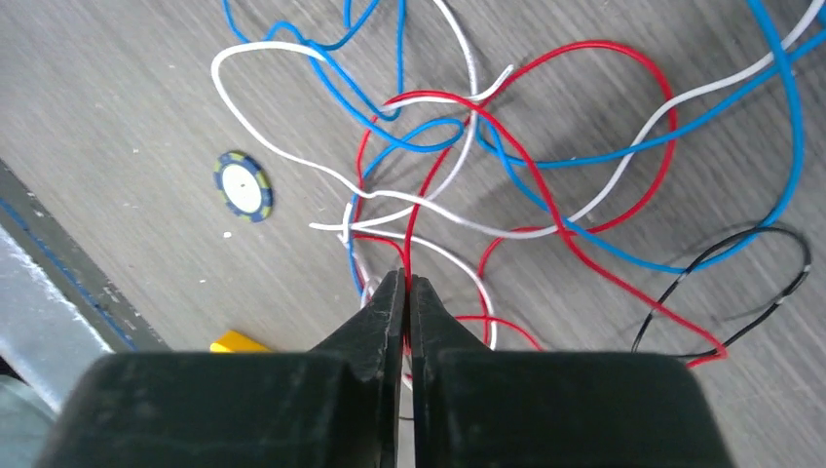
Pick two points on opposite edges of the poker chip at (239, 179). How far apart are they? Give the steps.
True size ≈ 3.9 cm
Opposite edges: (225, 153), (263, 220)
Size in the image = √((263 - 225)² + (220 - 153)²) = 77 px
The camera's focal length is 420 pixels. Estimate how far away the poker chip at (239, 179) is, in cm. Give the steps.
Depth = focal length × true size / size in the image = 420 × 3.9 / 77 = 21.3 cm
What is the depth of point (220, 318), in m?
0.308
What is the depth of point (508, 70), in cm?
13.0
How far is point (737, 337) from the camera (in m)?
0.143
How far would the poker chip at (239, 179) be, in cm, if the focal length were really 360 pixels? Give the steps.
Depth = focal length × true size / size in the image = 360 × 3.9 / 77 = 18.2 cm
